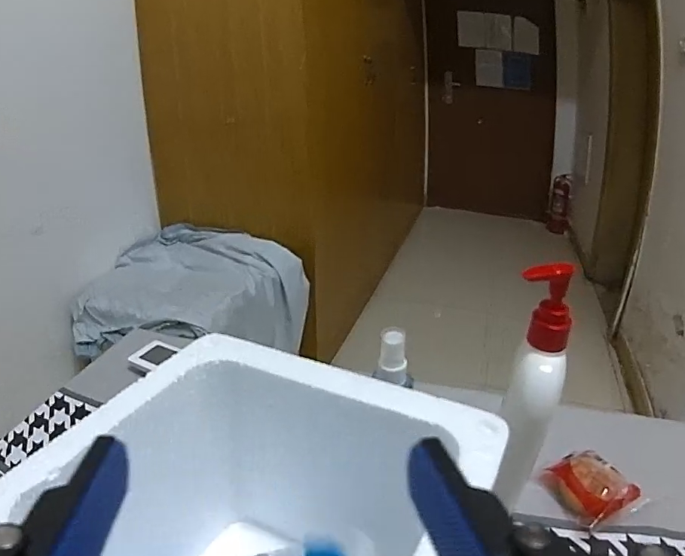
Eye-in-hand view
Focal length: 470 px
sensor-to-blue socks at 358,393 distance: no blue socks in this image
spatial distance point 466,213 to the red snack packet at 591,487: 3.57 meters
